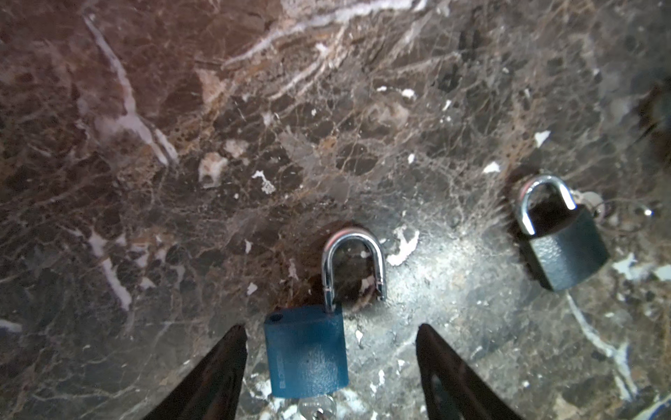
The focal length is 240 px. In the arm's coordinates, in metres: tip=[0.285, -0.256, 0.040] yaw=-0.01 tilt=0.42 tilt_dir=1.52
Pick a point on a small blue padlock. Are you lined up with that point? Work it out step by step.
Small blue padlock: at (305, 352)
Spot straight below the gripper: (325, 320)
Gap right in the image ≈ -0.009 m
Gap up in the image ≈ -0.014 m
Image right, in the arm's axes = (cos(yaw), sin(yaw)) = (cos(-0.01), sin(-0.01)) = (1.000, -0.010)
Image up, in the arm's axes = (-sin(yaw), cos(yaw)) = (0.010, 1.000)
Move = gap right · image right + gap up · image up = -0.009 · (1.000, -0.010) + (-0.014) · (0.010, 1.000) = (-0.009, -0.014) m
New position = tip + move = (0.285, -0.256) + (-0.009, -0.014) = (0.276, -0.270) m
Length of the move = √((-0.009)² + (-0.014)²) = 0.017 m
Lined up (within 0.02 m)? 0.017 < 0.02, so yes
